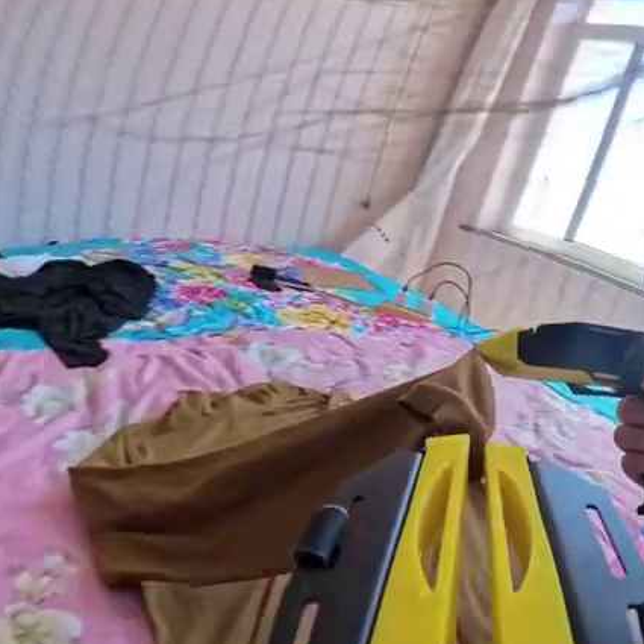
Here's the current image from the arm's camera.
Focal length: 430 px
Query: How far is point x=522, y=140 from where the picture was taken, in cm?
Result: 205.2 cm
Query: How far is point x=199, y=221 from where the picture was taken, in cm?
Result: 200.1 cm
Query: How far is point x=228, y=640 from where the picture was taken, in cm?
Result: 29.5 cm
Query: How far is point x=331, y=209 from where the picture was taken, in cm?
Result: 226.6 cm
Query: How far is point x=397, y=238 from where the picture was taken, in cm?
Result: 227.1 cm
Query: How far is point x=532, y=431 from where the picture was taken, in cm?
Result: 73.7 cm
